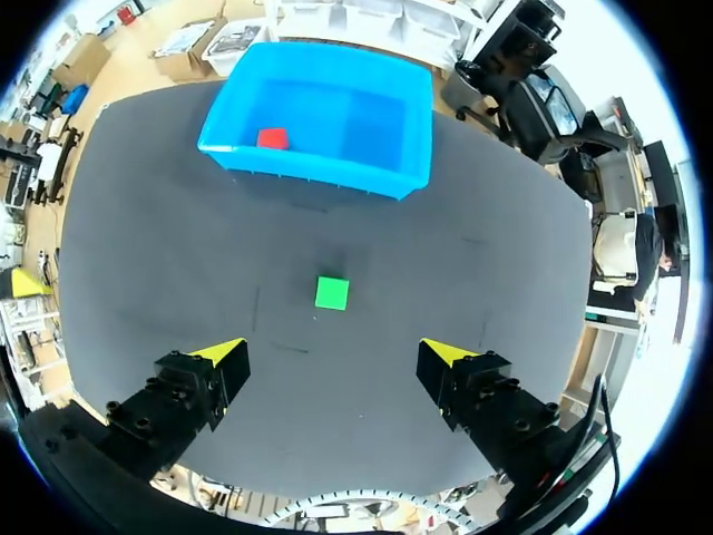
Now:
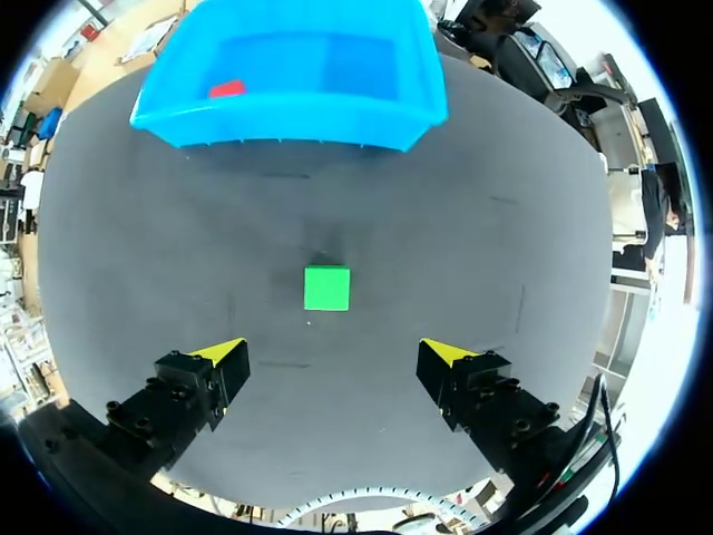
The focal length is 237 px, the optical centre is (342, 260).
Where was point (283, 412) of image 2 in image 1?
[282, 389]
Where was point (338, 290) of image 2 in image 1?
[339, 295]
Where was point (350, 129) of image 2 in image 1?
[360, 181]
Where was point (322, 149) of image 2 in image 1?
[339, 191]
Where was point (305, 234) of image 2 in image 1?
[320, 253]
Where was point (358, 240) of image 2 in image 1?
[357, 261]
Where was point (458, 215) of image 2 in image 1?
[435, 250]
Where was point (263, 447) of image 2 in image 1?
[259, 421]
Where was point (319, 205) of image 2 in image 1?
[332, 233]
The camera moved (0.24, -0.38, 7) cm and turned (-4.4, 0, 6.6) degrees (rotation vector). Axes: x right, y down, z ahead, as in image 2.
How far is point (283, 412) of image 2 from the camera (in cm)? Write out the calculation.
In image 1: (282, 389)
Lens distortion: too large to triangulate
Depth ≈ 18.8 cm
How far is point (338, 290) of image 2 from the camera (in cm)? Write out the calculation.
In image 1: (339, 295)
Lens distortion: small
Corrected for the turn = (339, 295) rotated by (4.4, 0, -6.6) degrees = (342, 277)
Parallax in y = 277 − 290 = -13 px
Pixels from centre = 277 − 260 = 17 px
Depth = (focal length × move down − pixels from centre × move ahead) / parallax = (237 × (-0.38) − 17 × 7) / (-13) = (-90.06 − 119) / (-13) = -209.06 / (-13) = 16.1 cm
